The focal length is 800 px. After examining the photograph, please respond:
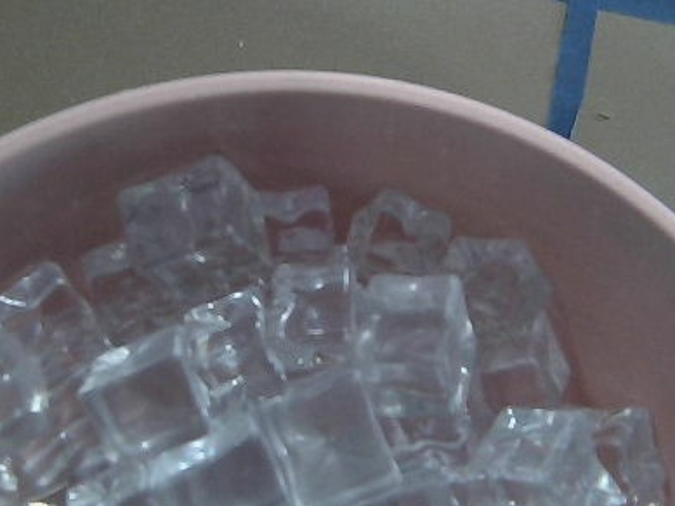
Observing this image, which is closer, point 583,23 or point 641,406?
point 641,406

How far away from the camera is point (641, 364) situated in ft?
0.641

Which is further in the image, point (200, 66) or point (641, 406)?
point (200, 66)

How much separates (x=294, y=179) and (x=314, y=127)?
1.3 cm

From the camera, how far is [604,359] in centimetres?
19.6

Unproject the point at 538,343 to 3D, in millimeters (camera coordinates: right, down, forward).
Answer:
(44, 20, 179)

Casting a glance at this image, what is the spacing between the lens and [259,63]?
0.231 m

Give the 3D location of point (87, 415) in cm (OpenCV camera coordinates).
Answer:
(-5.0, 3.3, 16.3)

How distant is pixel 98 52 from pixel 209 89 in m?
0.075

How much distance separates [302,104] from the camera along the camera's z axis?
17.4cm

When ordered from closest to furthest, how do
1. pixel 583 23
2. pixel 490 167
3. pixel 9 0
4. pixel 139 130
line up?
pixel 139 130 < pixel 490 167 < pixel 9 0 < pixel 583 23

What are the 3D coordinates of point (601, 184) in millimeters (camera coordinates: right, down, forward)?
(65, -17, 200)

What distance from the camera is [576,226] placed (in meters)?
0.195

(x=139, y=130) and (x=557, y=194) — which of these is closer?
(x=139, y=130)

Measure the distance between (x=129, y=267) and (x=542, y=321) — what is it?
9.1 centimetres

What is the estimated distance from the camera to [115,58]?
22.5 centimetres

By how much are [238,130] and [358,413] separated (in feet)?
0.213

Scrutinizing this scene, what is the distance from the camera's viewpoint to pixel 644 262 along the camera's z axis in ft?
0.660

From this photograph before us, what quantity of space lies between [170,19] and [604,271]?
0.450ft

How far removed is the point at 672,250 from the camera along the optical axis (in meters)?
0.204

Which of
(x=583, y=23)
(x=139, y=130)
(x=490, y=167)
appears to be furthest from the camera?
(x=583, y=23)

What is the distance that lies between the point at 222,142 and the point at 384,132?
1.45 inches

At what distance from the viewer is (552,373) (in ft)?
0.592
